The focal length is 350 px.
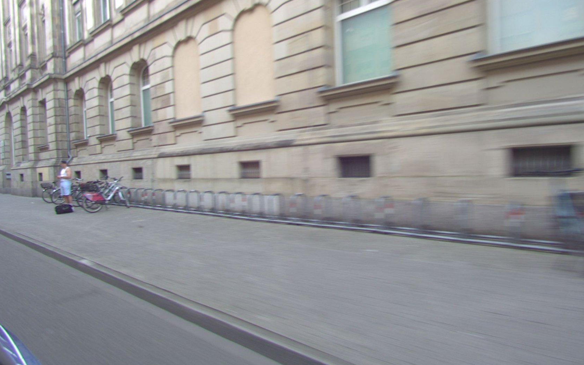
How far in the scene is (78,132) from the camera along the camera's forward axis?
19.2m

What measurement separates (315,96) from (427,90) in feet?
9.00

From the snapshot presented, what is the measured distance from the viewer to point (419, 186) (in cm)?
671

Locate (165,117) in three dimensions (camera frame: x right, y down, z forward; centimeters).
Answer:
(-473, -238, 1293)

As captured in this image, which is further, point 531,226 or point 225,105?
point 225,105

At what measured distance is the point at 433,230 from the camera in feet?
20.8

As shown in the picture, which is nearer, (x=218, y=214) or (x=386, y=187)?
(x=386, y=187)

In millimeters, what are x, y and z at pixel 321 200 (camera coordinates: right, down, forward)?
(702, 413, 8184)

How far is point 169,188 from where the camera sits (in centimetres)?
1249

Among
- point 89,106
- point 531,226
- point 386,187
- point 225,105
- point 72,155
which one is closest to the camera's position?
point 531,226

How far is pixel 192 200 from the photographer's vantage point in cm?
1154

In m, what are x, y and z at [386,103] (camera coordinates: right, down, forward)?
(2.02, -1.65, 7.41)

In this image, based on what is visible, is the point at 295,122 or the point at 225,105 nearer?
the point at 295,122

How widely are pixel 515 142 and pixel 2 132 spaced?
110 ft

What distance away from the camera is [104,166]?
1612 cm

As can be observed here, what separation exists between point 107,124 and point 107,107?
2.69 ft

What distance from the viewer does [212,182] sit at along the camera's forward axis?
427 inches

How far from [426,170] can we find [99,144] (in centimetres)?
1603

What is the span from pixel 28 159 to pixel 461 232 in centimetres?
2713

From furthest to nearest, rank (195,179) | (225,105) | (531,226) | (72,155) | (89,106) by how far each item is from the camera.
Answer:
1. (72,155)
2. (89,106)
3. (195,179)
4. (225,105)
5. (531,226)

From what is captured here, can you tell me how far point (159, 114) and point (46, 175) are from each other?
1137cm

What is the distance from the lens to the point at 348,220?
305 inches

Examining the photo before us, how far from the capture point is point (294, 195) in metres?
8.70
